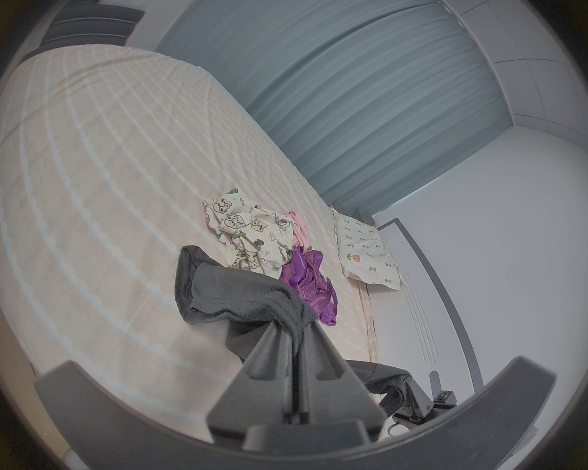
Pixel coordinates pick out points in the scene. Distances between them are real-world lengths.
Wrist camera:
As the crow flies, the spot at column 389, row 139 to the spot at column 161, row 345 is 1816 mm.
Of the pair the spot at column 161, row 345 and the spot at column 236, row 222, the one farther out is the spot at column 236, row 222.
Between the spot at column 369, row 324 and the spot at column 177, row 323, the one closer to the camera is the spot at column 177, row 323.
